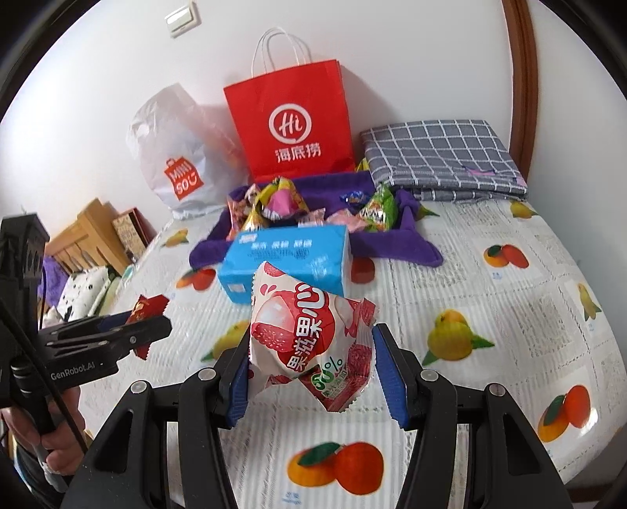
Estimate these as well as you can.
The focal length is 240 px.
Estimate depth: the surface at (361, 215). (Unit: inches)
14.3 in
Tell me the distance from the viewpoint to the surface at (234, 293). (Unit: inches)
11.6 in
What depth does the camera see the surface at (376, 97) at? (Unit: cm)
44.2 cm
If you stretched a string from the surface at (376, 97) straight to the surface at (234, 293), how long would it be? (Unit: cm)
50.6 cm
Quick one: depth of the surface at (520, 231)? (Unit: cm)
30.3 cm
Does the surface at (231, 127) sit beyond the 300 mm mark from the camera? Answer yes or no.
Yes
